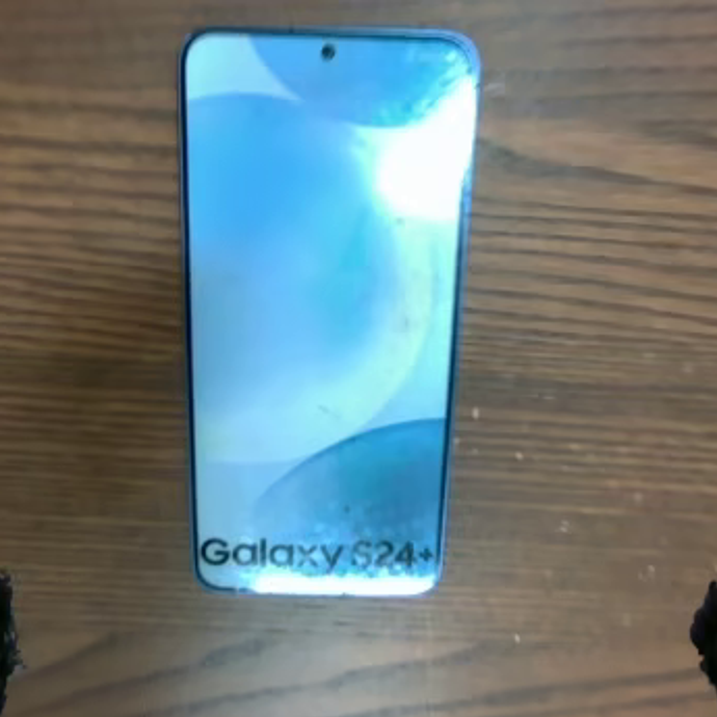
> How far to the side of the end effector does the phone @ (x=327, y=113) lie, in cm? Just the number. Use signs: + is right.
-0.3
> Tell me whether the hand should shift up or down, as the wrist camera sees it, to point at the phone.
up
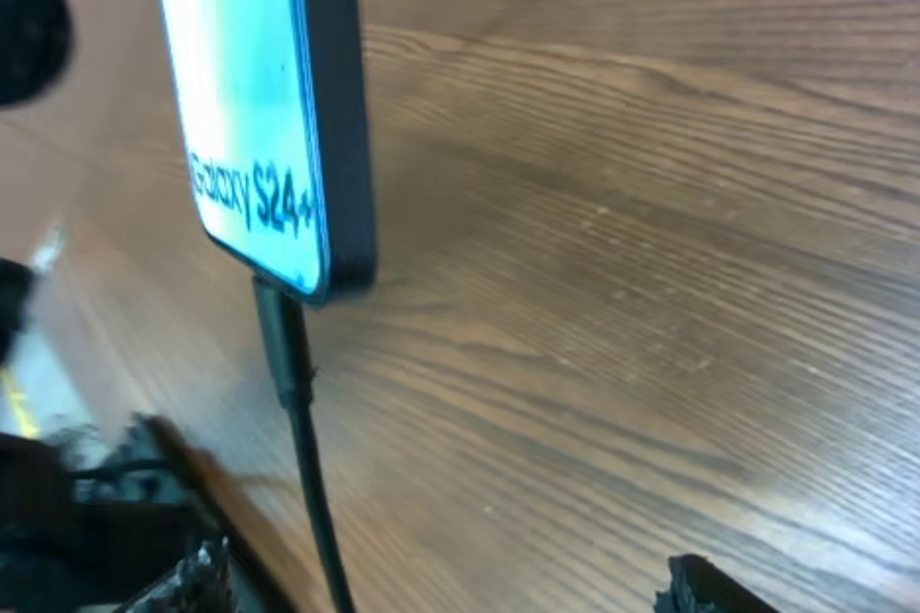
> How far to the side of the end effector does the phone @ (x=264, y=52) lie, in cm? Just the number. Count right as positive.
-2.5
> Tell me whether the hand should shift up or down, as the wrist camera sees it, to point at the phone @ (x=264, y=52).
up
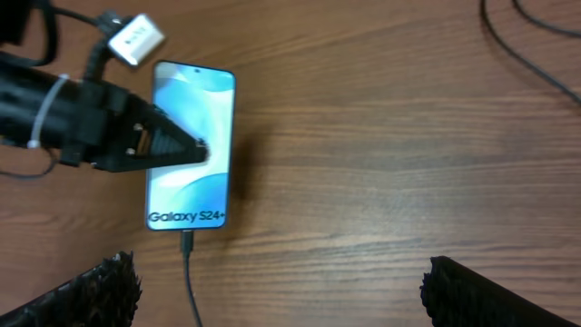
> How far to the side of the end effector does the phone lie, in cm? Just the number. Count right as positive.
-9.8
